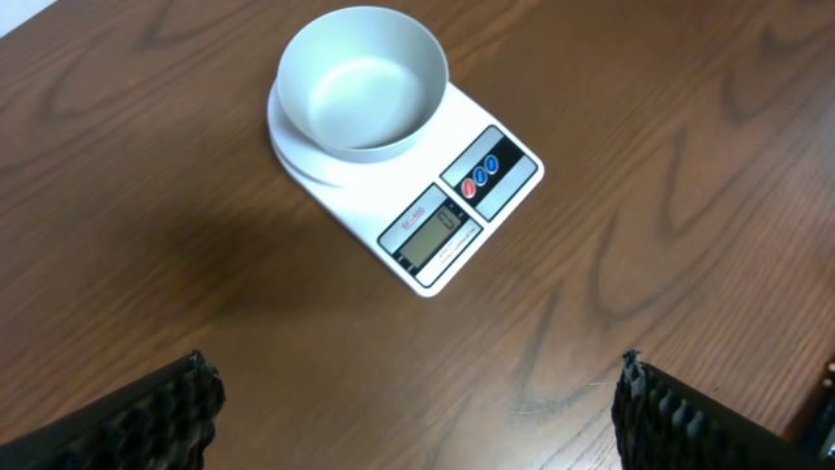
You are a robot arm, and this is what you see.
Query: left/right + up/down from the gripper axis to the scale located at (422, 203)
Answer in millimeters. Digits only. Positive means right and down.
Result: 1, 54
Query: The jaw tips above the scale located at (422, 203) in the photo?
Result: no
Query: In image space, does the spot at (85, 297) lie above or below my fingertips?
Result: above
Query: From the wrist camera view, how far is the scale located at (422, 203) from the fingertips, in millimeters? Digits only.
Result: 250
